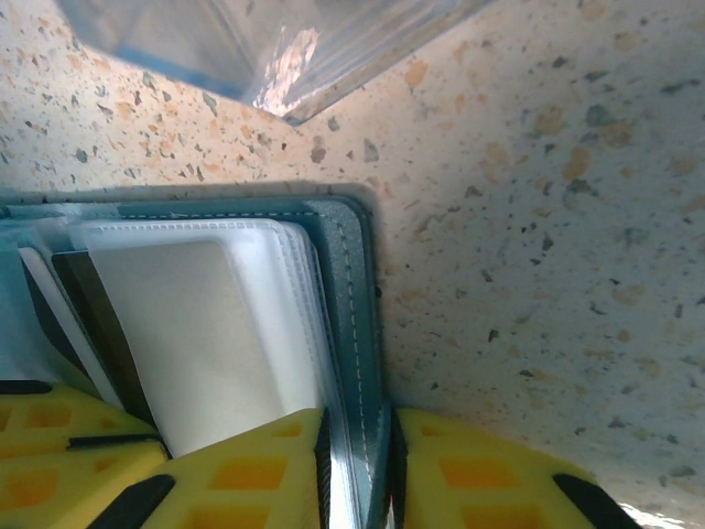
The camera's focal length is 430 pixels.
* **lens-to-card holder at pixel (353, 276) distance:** 79 millimeters.
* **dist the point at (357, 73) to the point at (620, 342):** 59 millimeters.
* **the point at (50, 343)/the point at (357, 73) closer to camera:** The point at (357, 73).
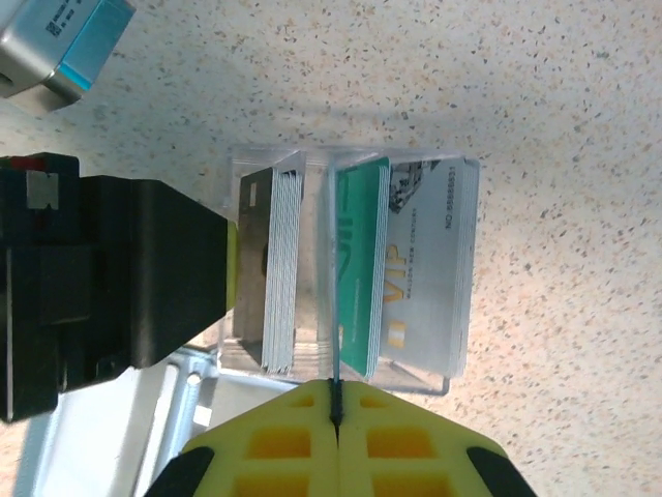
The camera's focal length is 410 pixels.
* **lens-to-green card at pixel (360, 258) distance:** 169 millimeters.
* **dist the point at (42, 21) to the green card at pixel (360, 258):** 128 millimeters.
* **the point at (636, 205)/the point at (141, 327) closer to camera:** The point at (141, 327).
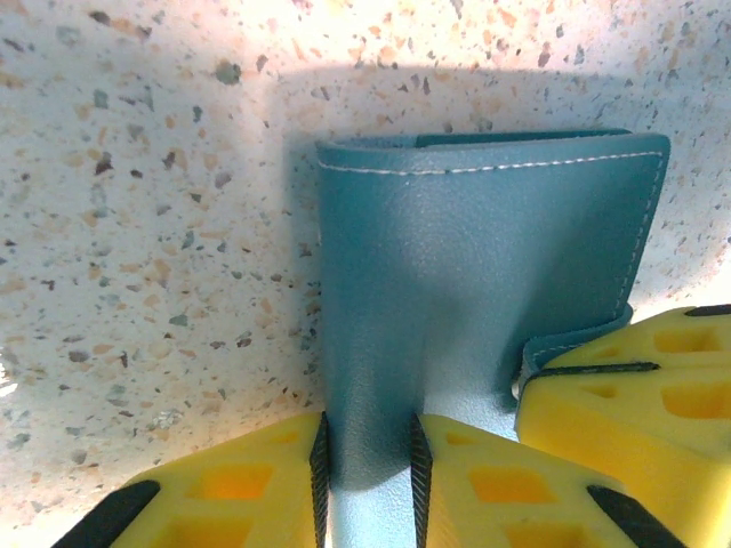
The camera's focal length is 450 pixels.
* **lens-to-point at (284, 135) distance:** 74 millimeters.
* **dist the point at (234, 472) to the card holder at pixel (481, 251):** 55 millimeters.
